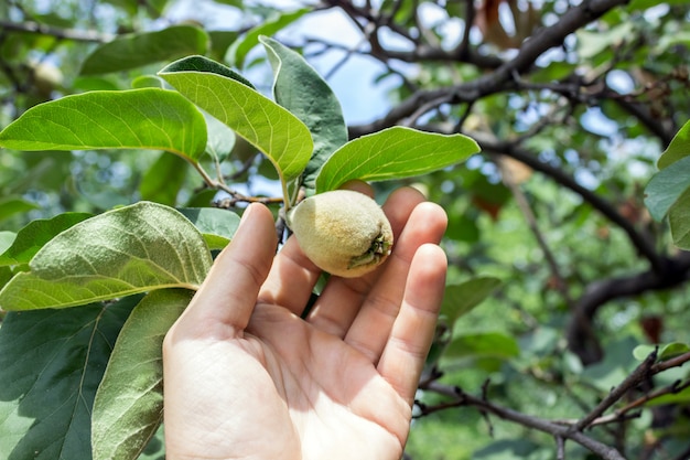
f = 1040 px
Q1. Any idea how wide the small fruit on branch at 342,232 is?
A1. It's about 3.1 centimeters across.

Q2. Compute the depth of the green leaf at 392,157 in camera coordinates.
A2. Estimated at 40.0 centimeters.

